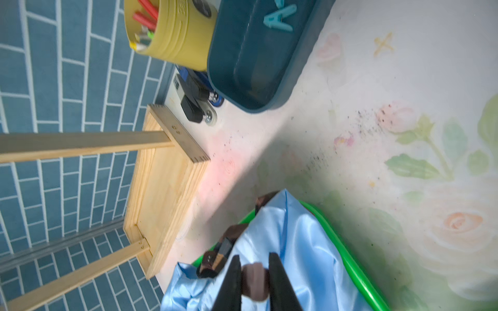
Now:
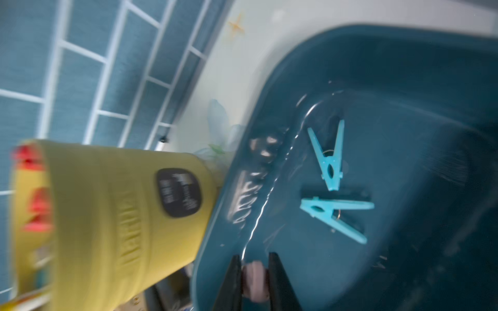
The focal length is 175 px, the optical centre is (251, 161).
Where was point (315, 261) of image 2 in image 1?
[270, 55]
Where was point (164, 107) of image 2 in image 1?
out of view
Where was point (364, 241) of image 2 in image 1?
[291, 31]
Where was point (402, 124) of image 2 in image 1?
out of view
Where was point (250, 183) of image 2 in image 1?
[236, 9]
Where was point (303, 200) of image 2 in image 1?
[264, 20]
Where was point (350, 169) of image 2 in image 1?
out of view
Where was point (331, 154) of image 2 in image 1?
out of view
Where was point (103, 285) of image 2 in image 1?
[174, 16]
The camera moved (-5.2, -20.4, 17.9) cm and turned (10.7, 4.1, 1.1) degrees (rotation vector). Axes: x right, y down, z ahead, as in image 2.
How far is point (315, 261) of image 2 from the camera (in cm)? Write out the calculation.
Match in image 1: (270, 55)
Lens distortion: small, but non-square pixels can throw off triangulation
Depth ≈ 16.5 cm
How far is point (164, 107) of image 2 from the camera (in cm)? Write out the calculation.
Match in image 1: out of view, so can't triangulate
Depth ≈ 28.6 cm
